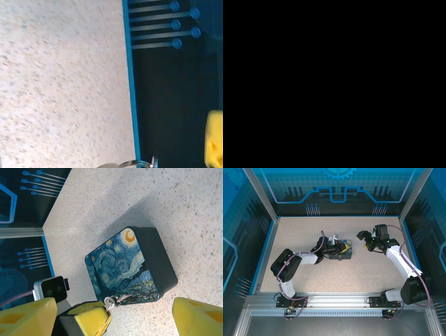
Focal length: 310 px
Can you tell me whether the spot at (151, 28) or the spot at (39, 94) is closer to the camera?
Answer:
When the spot at (151, 28) and the spot at (39, 94) are compared by distance to the camera, the closer is the spot at (39, 94).
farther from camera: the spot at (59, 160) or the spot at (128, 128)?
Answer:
Between the spot at (59, 160) and the spot at (128, 128), the one lying at greater depth is the spot at (128, 128).
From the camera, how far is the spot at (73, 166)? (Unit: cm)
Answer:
The distance between the camera and the spot at (73, 166) comes out to 36.1 cm.
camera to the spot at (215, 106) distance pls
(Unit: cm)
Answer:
The camera sees the spot at (215, 106) at a depth of 60.5 cm.
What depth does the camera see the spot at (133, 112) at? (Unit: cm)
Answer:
The distance between the camera and the spot at (133, 112) comes out to 63.1 cm.
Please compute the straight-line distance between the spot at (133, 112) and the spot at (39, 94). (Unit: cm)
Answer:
The direct distance between the spot at (133, 112) and the spot at (39, 94) works out to 34.3 cm.
